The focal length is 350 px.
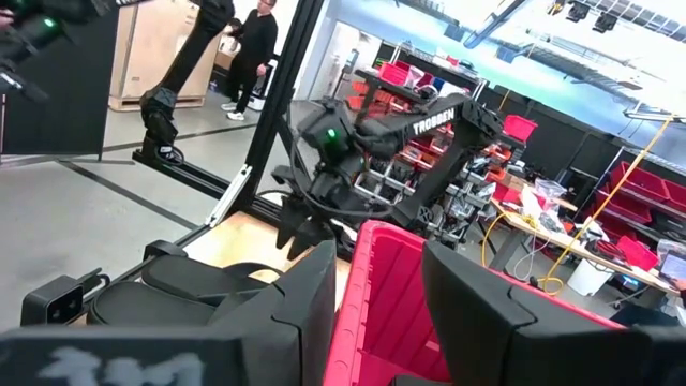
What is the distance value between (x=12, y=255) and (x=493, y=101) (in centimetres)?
483.2

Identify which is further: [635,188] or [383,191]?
[635,188]

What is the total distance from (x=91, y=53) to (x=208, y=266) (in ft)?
7.036

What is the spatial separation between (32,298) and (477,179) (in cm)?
215.3

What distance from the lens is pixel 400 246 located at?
48.4 cm

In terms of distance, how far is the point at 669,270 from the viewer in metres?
2.310

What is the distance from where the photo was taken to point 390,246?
19.13 inches

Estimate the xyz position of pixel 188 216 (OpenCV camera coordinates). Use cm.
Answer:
(-96.0, 13.0, 212.3)

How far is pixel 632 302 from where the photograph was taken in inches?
99.41

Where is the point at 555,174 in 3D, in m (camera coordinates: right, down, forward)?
(2.607, -0.255, 4.248)

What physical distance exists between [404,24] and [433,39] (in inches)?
17.43

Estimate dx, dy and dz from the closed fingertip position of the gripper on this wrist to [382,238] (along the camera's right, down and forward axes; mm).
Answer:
(42, 42, 373)

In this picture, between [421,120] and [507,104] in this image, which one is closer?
[421,120]

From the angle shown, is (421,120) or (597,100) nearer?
(421,120)

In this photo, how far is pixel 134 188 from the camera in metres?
2.159

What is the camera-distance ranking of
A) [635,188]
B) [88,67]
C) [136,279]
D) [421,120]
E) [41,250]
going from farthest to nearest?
[635,188] → [88,67] → [41,250] → [421,120] → [136,279]

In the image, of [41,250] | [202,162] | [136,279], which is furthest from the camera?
[202,162]

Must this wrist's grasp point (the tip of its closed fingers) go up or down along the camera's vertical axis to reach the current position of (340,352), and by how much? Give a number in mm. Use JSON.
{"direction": "down", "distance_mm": 92}

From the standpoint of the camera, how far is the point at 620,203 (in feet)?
12.795

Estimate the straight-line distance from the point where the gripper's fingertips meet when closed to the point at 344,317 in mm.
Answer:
187

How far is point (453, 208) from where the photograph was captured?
2260 millimetres

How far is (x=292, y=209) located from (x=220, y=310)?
0.186 metres

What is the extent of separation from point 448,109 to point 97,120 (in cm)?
239.8

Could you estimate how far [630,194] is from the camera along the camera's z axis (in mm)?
3810

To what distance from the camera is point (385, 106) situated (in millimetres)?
2431

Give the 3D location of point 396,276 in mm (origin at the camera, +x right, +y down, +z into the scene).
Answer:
(74, 116, 496)

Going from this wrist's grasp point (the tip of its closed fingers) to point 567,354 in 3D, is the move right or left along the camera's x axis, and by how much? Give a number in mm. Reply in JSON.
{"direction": "right", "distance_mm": 19}
